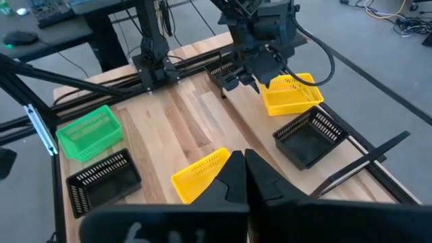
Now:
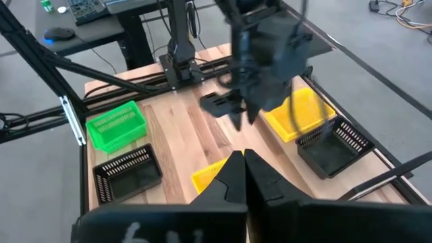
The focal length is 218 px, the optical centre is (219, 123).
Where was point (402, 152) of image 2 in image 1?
[375, 136]
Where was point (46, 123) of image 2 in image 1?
[12, 135]
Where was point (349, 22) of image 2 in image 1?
[322, 14]
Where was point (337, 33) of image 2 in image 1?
[311, 25]
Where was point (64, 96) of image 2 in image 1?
[29, 105]
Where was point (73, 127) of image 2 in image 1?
[43, 136]
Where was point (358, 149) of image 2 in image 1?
[333, 138]
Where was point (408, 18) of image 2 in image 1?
[375, 9]
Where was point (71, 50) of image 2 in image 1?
[35, 55]
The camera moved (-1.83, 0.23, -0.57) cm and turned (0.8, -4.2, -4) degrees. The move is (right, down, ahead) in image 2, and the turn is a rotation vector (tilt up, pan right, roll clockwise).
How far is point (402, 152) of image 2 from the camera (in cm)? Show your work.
Same point in image 1: (375, 136)
Lens distortion: small
With the camera's turn undone = (375, 136) rotated by (-0.8, 4.2, 4) degrees = (399, 152)
Shift in x = 399 − 402 = -3 px, too small to triangulate
Estimated depth ≈ 153.0 cm
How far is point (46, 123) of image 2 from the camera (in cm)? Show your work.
Same point in image 1: (12, 135)
Lens distortion: small
With the camera's turn undone = (12, 135) rotated by (-0.8, 4.2, 4) degrees = (40, 124)
Shift in x = 40 − 46 = -6 px, too small to triangulate
Estimated depth ≈ 72.1 cm
